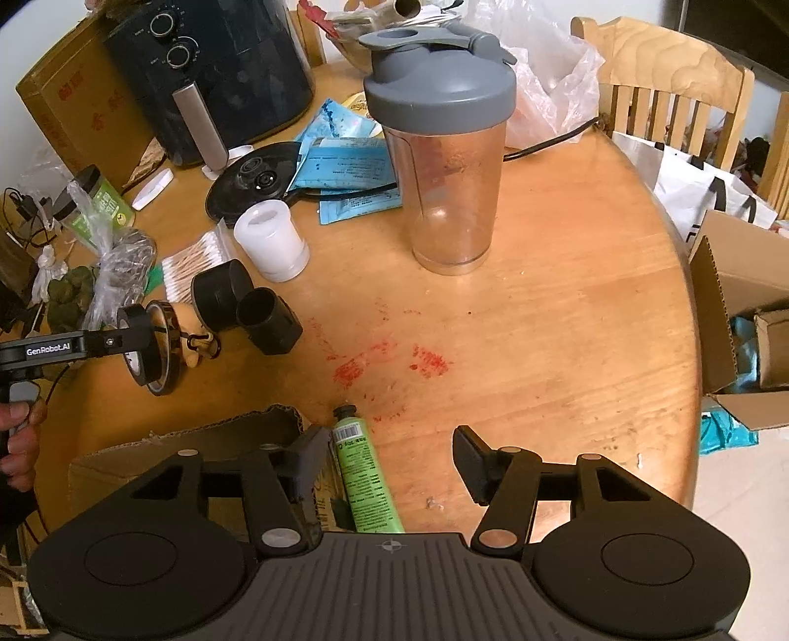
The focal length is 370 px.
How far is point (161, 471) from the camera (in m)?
0.07
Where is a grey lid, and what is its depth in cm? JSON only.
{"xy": [448, 79], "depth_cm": 15.4}
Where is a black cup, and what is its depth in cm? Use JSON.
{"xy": [269, 323], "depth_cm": 27.4}
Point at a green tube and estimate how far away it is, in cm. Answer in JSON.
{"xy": [371, 501], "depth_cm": 23.4}
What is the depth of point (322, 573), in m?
0.05
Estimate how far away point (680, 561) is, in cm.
4.3
